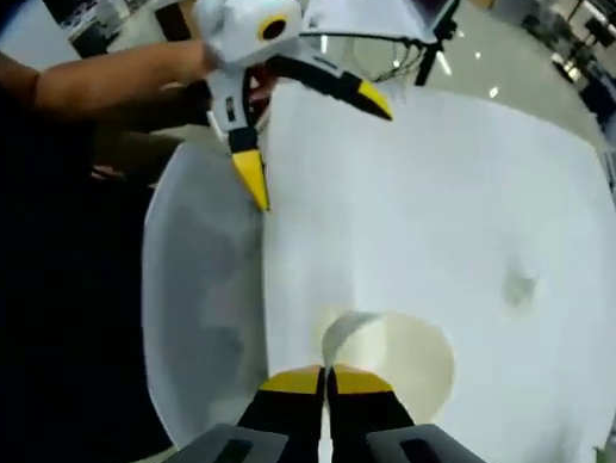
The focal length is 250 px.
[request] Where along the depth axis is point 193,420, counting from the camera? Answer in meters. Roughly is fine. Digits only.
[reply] 0.24
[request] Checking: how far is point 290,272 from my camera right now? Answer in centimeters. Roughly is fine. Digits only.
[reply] 38
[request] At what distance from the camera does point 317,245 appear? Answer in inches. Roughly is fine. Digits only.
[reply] 16
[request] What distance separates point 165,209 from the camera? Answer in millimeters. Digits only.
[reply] 282
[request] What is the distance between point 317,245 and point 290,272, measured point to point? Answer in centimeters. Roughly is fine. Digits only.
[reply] 6
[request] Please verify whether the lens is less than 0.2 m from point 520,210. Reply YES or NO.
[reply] NO.
